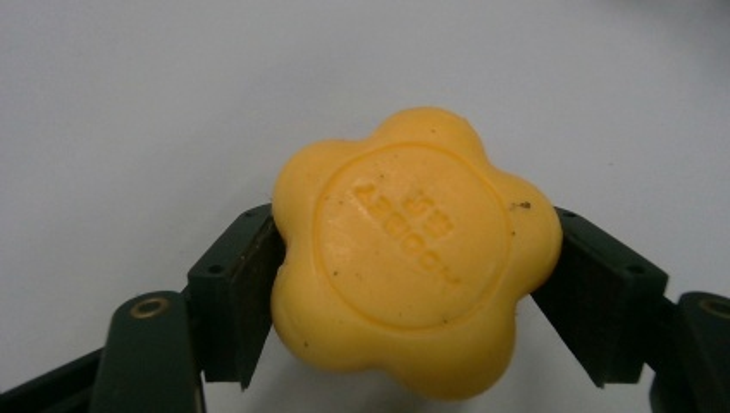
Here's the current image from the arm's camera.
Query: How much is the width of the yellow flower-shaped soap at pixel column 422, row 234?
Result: For the yellow flower-shaped soap at pixel column 422, row 234, the width is 56mm.
